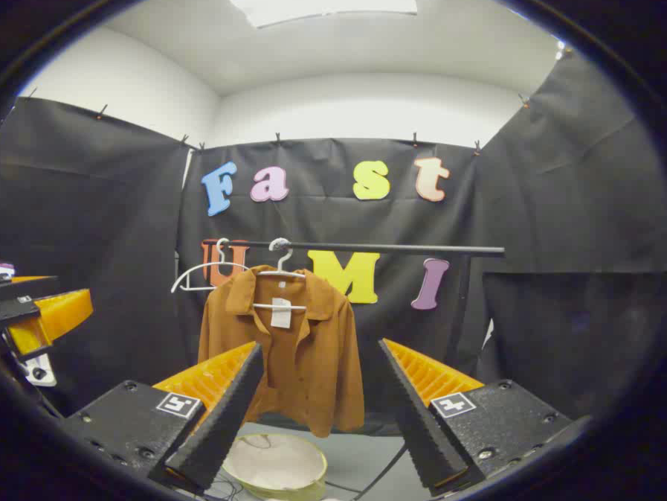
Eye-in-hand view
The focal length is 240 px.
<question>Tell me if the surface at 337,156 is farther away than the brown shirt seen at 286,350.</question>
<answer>yep</answer>
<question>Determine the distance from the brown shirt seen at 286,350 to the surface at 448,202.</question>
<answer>42.3in</answer>
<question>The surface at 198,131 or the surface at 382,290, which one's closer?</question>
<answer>the surface at 382,290</answer>
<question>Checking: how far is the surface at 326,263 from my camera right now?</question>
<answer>44.0in</answer>
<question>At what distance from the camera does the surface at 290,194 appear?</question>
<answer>47.7in</answer>
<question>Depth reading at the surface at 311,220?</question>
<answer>46.4in</answer>
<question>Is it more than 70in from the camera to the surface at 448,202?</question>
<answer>nope</answer>
